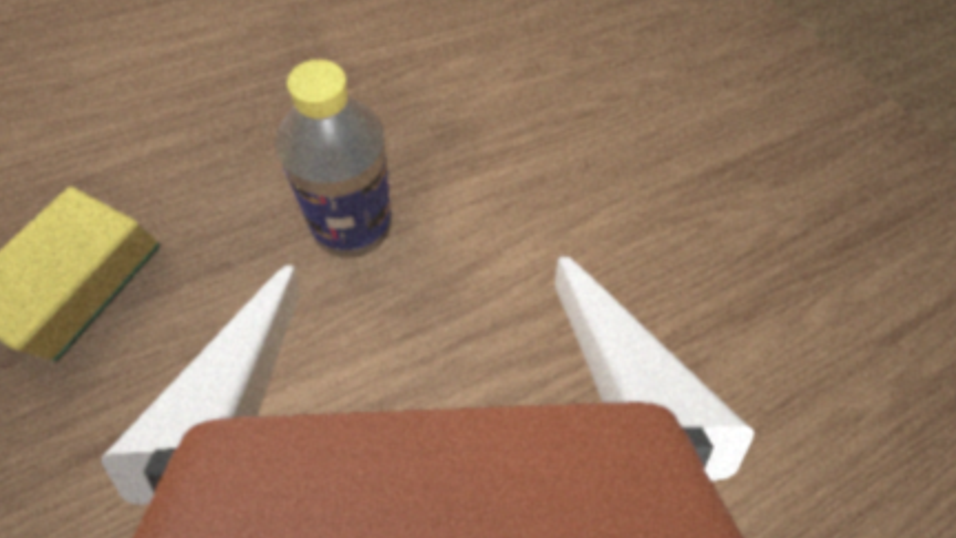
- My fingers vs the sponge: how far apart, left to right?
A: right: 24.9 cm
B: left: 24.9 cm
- B: left: 24.9 cm
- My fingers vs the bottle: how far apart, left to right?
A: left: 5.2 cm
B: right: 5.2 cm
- A: left: 5.2 cm
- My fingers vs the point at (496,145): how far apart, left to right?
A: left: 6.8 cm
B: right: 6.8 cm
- B: right: 6.8 cm
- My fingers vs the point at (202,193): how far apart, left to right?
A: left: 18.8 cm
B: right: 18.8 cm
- A: left: 18.8 cm
